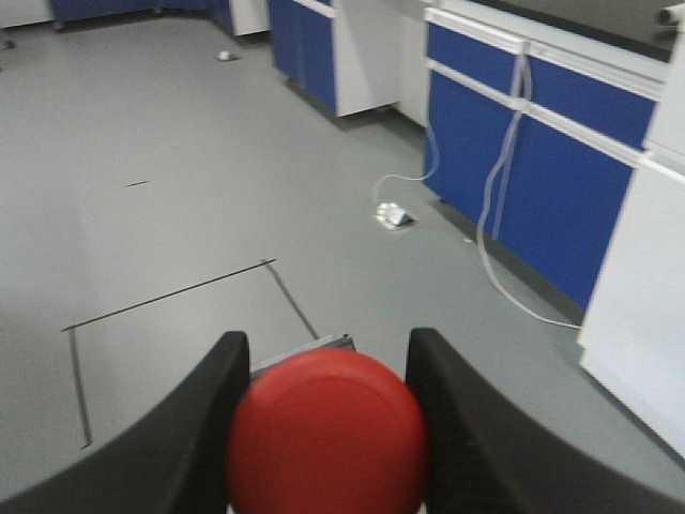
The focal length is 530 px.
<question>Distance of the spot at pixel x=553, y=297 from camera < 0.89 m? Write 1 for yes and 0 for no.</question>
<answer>0</answer>
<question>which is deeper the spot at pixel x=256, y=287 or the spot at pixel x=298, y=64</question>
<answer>the spot at pixel x=298, y=64</answer>
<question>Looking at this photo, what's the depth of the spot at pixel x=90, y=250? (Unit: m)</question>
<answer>1.81 m</answer>
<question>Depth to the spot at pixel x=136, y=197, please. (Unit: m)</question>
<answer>2.07 m</answer>
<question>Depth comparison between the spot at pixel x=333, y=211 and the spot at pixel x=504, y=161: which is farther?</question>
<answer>the spot at pixel x=333, y=211</answer>
